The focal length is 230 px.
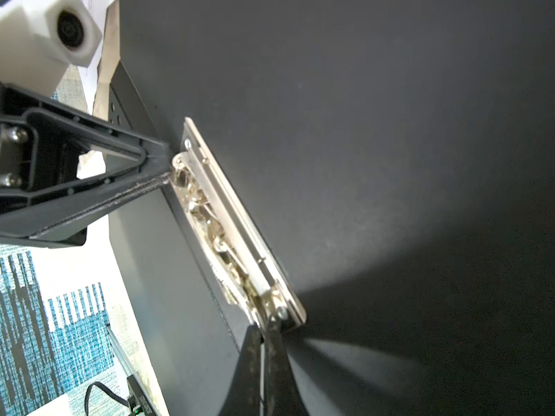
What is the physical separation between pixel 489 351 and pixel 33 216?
17.2 centimetres

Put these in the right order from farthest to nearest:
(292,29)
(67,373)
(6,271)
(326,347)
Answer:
(67,373), (6,271), (326,347), (292,29)

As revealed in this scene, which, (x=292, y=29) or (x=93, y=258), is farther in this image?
(x=93, y=258)

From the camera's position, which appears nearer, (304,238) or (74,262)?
(304,238)

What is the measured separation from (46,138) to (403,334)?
17.7 centimetres

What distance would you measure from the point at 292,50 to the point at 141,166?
0.099 meters

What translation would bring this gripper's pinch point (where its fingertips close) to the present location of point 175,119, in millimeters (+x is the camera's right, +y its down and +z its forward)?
(-48, -95, 29)

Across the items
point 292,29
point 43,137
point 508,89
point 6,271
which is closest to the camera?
point 508,89

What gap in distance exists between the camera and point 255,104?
0.265 feet

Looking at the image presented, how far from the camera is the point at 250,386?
0.063 m

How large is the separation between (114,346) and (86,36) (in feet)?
2.019

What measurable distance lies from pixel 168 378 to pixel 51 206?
215mm

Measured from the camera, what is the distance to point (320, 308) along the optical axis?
0.279 ft

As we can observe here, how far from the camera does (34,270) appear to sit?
0.479 metres

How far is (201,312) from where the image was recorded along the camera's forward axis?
5.98 inches

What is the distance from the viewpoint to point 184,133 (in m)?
0.119

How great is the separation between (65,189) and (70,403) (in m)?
0.708

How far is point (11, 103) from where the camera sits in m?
0.109

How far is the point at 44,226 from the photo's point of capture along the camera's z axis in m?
0.108

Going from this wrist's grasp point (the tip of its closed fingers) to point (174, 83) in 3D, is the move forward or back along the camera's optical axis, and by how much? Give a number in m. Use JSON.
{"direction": "forward", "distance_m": 0.022}

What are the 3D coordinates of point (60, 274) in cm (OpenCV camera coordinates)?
(-50.7, 14.4, 51.0)

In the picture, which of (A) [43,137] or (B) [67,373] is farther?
(B) [67,373]

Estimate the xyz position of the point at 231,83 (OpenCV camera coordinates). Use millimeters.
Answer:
(-18, -44, 87)

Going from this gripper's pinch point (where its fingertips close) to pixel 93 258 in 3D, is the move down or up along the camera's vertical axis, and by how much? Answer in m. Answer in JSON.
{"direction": "down", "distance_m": 0.068}

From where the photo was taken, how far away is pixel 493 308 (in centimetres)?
5.2

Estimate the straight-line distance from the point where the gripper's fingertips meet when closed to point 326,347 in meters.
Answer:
0.026

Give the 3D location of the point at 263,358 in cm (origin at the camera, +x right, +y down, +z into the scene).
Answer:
(-0.5, 4.9, 8.2)
